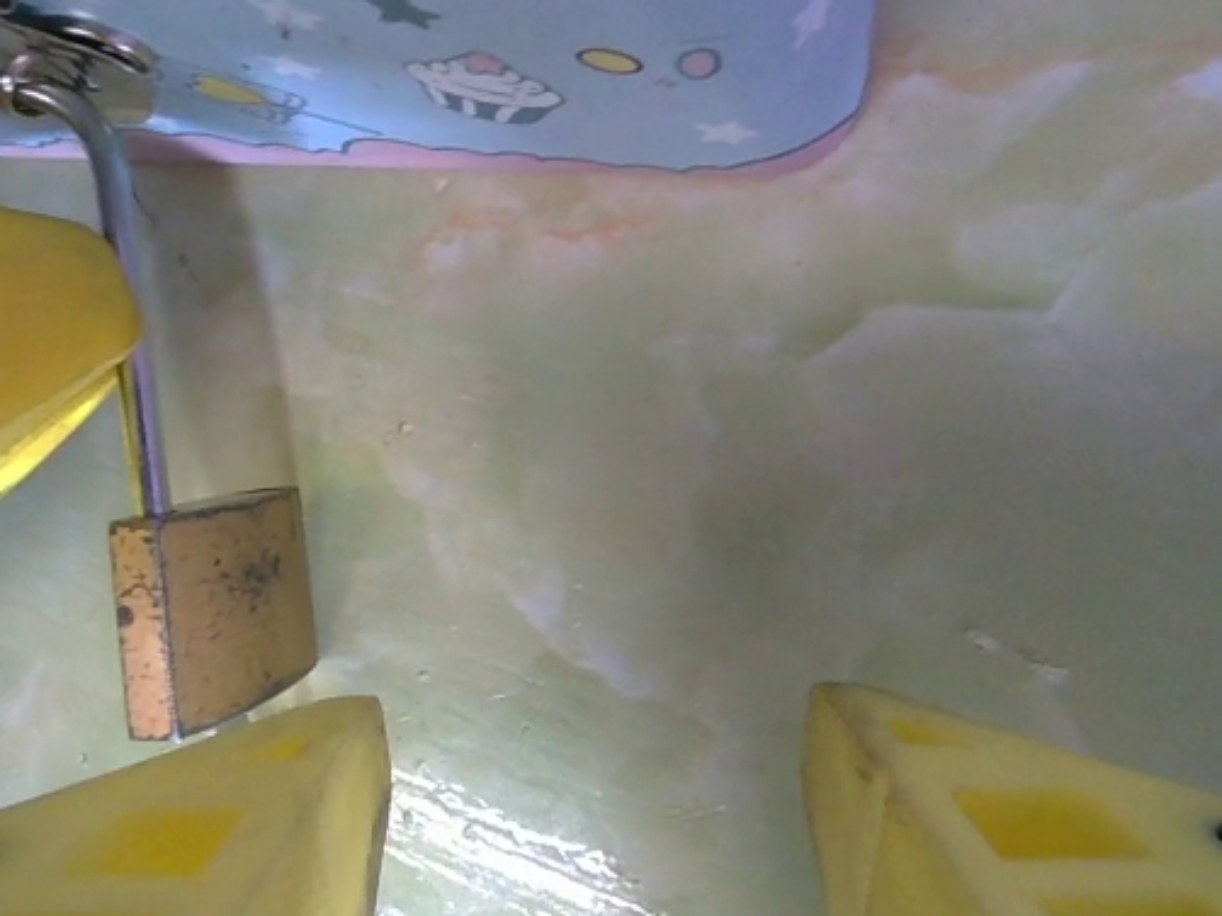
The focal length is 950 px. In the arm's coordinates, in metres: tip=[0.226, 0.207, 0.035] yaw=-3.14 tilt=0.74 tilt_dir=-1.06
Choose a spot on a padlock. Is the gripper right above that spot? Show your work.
Padlock: at (212, 577)
Going straight down, the gripper lands at: (677, 699)
Offset right in the picture ≈ -0.056 m
Offset up in the picture ≈ 0.016 m
Picture right, in the arm's axes = (cos(yaw), sin(yaw)) = (cos(-3.14), sin(-3.14)) = (-1.000, -0.002)
Picture up, in the arm's axes = (-sin(yaw), cos(yaw)) = (0.002, -1.000)
Move = offset right × picture right + offset up × picture up = -0.056 × (-1.000, -0.002) + 0.016 × (0.002, -1.000) = (0.056, -0.016) m
Target = tip + move = (0.226, 0.207) + (0.056, -0.016) = (0.282, 0.191) m
Length of the move = √(0.056² + (-0.016)²) = 0.058 m
Lined up (within 0.02 m)? 0.058 ≥ 0.02, so no
